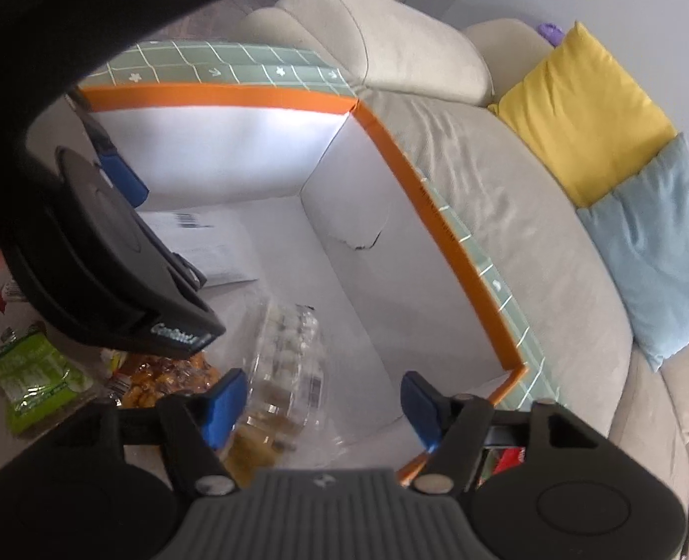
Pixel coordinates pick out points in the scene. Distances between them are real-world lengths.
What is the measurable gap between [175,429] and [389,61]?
0.70 metres

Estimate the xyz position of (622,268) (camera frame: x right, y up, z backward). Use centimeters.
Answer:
(65.4, 3.1, -69.6)

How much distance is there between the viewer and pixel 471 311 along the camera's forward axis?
0.21 m

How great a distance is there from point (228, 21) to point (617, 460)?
6.026 ft

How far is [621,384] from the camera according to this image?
54.2cm

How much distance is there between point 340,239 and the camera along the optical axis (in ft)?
0.95

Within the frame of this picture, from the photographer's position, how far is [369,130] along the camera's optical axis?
0.25 metres

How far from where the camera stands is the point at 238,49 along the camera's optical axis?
0.42 meters

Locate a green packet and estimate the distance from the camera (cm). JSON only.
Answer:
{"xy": [32, 377], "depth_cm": 12.6}

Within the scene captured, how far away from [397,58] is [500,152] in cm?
27.1

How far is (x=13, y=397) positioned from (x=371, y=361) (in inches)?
9.45

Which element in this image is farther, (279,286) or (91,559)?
(279,286)

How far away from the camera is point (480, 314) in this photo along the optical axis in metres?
0.21

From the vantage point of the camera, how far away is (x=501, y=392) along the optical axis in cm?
17.1

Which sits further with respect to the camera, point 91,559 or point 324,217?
point 324,217

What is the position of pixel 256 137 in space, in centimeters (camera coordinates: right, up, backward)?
(-5.8, 9.6, -23.3)

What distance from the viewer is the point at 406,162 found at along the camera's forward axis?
0.23m

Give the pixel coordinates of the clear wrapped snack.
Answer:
(288, 352)

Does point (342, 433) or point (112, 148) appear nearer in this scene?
point (112, 148)
